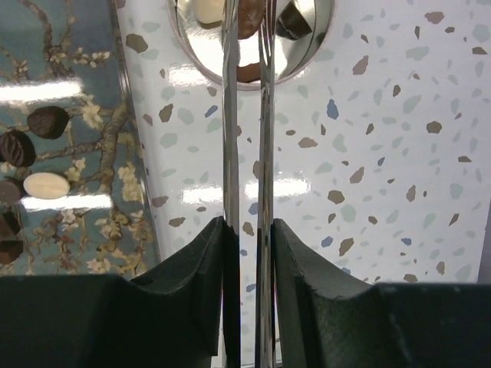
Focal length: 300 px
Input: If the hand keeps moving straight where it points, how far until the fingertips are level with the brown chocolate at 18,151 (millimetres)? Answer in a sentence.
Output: The brown chocolate at 18,151 lies ahead of the gripper tips, along the gripper axis, by 127 millimetres.
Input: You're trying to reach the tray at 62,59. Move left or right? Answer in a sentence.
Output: From the hand's current position, the tray at 62,59 is to the left.
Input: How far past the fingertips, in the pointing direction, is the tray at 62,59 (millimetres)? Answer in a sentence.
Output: Along where the gripper points, the separation between its tips and the tray at 62,59 is 192 millimetres.
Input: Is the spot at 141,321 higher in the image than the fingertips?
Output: No.
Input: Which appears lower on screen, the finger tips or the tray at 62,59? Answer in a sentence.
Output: The finger tips are lower in the frame.
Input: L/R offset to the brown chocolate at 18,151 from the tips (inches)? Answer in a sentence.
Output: For the fingers to line up with the brown chocolate at 18,151, the hand should shift 8.7 inches left.
